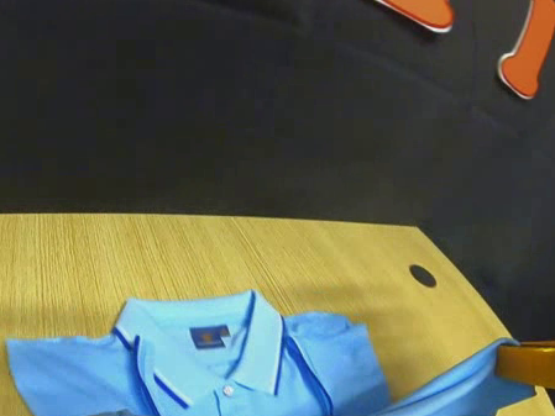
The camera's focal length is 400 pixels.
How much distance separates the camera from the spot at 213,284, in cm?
43.2 cm.

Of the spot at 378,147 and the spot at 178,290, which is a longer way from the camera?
The spot at 378,147.

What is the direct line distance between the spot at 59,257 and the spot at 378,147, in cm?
45.3 cm.

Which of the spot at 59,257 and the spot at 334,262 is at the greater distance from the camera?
The spot at 334,262.

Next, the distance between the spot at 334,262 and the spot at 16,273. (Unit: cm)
41.6 cm.

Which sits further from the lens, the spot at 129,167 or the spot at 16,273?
The spot at 129,167.

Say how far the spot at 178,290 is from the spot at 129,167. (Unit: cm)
17.1 cm.

